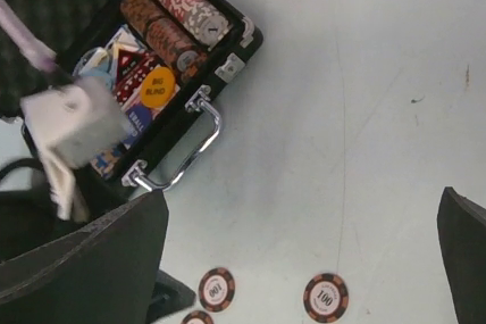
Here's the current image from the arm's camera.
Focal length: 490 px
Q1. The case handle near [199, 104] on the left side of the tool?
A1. yes

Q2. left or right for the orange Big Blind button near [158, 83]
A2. left

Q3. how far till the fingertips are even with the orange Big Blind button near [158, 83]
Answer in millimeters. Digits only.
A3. 318

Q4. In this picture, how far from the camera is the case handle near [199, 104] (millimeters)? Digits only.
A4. 507

